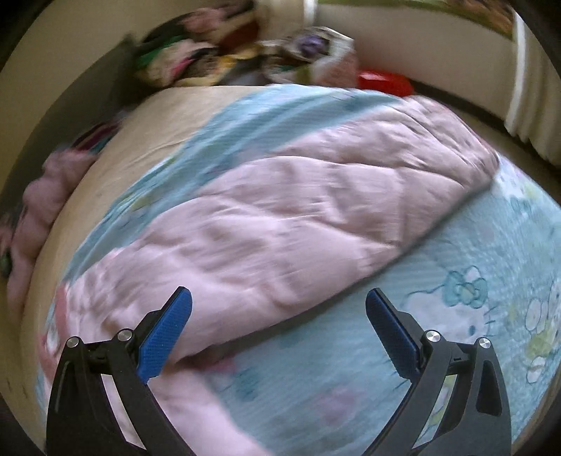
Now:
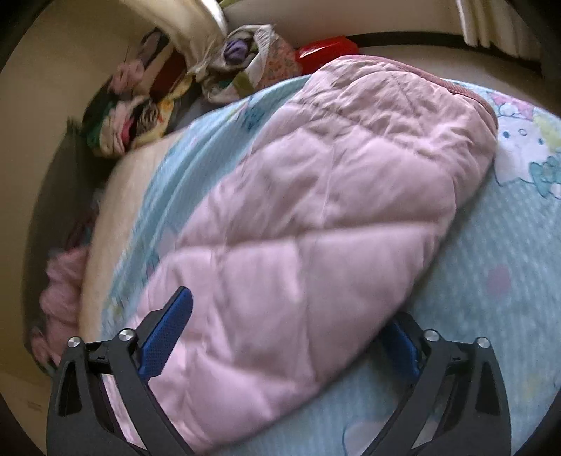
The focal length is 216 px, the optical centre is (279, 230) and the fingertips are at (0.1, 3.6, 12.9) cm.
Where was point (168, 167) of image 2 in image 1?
[249, 107]
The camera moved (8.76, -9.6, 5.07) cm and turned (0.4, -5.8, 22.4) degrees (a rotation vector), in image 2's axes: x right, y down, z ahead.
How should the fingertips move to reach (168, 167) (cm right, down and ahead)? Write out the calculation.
In image 1: (249, 107)
Lens distortion: too large to triangulate
Depth: about 28.4 cm
Right of the camera: about -16.8 cm
Down from the camera: about -9.6 cm
Offset = (right, down, depth) - fingertips = (-16.8, -9.6, 28.4) - (0.1, 3.6, 12.9) = (-16.9, -13.2, 15.5) cm
Between the fingers? no
